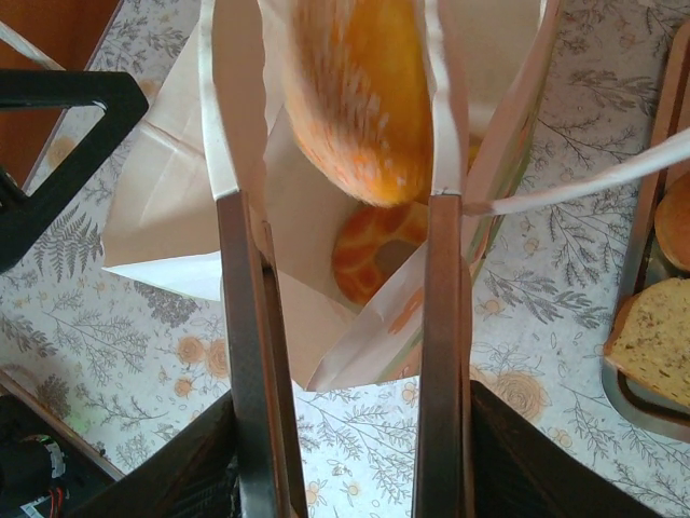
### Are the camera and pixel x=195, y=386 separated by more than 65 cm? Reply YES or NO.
NO.

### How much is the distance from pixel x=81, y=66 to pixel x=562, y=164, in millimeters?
About 616 mm, straight-line.

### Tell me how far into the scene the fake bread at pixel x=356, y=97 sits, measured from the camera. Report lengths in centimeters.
The camera is 12.9 cm from the fake bread at pixel x=356, y=97.

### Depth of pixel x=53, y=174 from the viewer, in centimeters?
Around 14.5 cm.

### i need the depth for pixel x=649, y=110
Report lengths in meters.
About 0.355 m from the camera.

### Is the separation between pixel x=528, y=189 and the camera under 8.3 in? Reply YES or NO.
NO.

